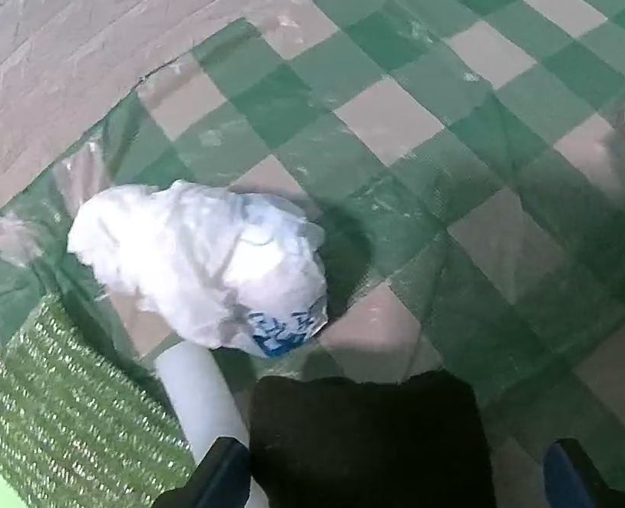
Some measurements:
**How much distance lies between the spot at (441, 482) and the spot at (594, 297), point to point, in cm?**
Estimated: 8.6 cm.

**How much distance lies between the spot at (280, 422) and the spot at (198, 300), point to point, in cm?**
Estimated: 3.9 cm.

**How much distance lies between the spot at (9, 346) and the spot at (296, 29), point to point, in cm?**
Estimated: 18.1 cm.

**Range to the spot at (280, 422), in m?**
0.113 m.

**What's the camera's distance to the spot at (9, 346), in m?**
0.162 m from the camera.

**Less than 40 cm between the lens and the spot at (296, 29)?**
yes

